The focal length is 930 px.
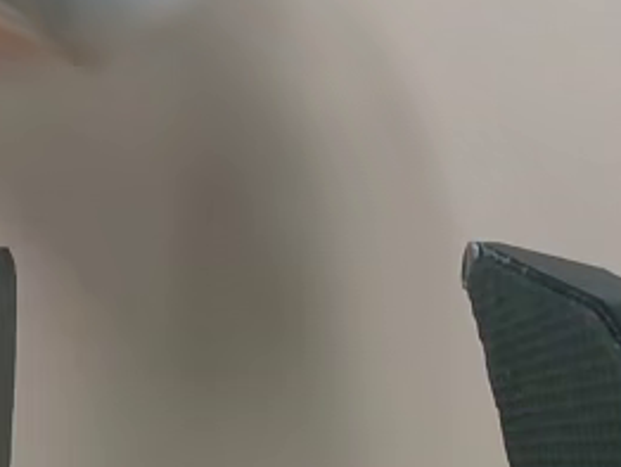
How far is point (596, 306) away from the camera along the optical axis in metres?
0.08

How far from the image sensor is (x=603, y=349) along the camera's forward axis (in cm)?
8.0

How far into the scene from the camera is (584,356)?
0.273ft

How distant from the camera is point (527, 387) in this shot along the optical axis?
9.5cm

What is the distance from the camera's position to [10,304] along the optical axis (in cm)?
9.4
